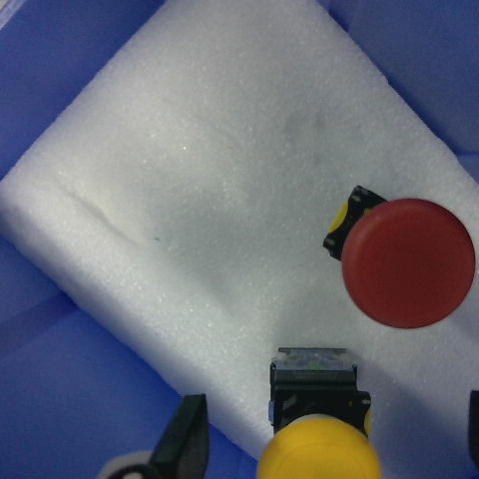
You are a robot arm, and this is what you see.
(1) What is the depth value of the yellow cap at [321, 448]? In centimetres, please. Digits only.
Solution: 13.8
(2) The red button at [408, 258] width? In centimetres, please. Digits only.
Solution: 3.7
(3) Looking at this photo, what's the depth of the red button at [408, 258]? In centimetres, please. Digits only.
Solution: 12.9
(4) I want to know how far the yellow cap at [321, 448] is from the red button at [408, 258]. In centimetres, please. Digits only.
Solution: 6.2
